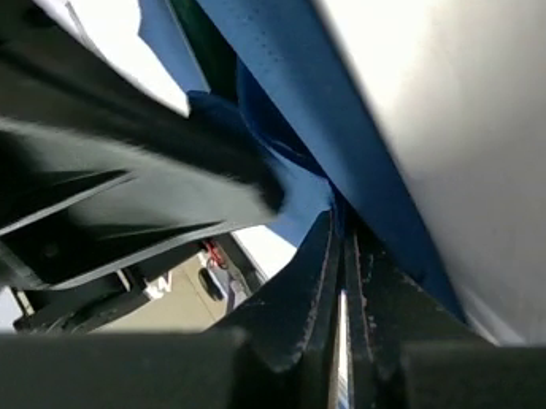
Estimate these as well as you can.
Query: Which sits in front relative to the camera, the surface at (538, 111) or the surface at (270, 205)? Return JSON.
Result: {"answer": "surface at (538, 111)"}
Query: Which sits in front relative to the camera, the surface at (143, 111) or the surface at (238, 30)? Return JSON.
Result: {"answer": "surface at (238, 30)"}
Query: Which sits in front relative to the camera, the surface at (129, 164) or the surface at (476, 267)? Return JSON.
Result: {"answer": "surface at (476, 267)"}
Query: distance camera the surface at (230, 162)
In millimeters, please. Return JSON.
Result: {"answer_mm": 150}
